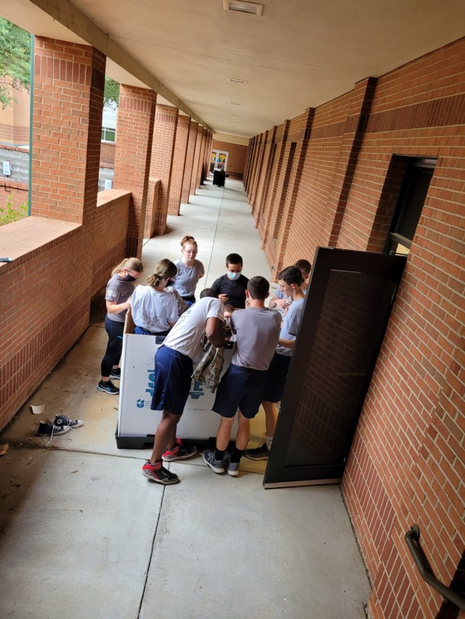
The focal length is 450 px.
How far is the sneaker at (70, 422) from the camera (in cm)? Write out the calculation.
Edge pixels: (54, 419), (83, 424)
Real span across the line of sight ~ 30.1 cm
Span in pixels = sqrt((83 - 54)**2 + (424 - 419)**2) = 29 px
Distance = focal length * real span / span in pixels = 450 * 30.1 / 29 = 467.1 cm
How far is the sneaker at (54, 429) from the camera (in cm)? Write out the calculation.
Edge pixels: (37, 430), (70, 429)
Real span across the line of sight ~ 31.8 cm
Span in pixels = sqrt((70 - 37)**2 + (430 - 429)**2) = 33 px
Distance = focal length * real span / span in pixels = 450 * 31.8 / 33 = 433.6 cm
